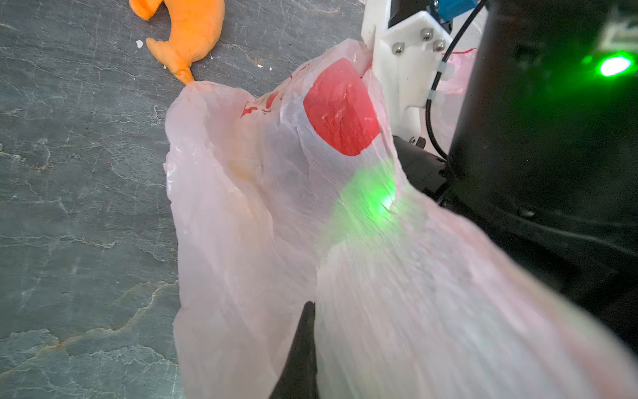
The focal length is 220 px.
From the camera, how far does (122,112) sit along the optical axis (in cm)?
21.8

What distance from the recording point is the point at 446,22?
121mm

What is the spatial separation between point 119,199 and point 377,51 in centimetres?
23.7

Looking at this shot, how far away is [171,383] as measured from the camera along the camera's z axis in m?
0.181

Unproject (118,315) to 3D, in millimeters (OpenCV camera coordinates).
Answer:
(-157, 85, 180)

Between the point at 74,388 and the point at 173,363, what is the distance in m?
0.058

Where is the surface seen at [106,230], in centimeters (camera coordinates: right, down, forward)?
(-17.9, 2.4, 19.0)

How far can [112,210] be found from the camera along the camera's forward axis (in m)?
0.195

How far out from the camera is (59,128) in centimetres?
19.5

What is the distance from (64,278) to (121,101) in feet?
0.507

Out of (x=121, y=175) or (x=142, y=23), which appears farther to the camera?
(x=142, y=23)

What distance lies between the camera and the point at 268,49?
0.309 meters

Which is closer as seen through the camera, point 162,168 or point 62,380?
point 62,380

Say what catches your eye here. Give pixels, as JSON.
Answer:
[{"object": "plastic bag", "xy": [276, 214]}]

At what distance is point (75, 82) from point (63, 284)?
6.77 inches

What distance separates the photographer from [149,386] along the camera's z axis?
177 mm

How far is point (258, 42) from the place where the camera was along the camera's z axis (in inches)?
12.02

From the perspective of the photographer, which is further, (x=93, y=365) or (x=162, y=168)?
(x=162, y=168)
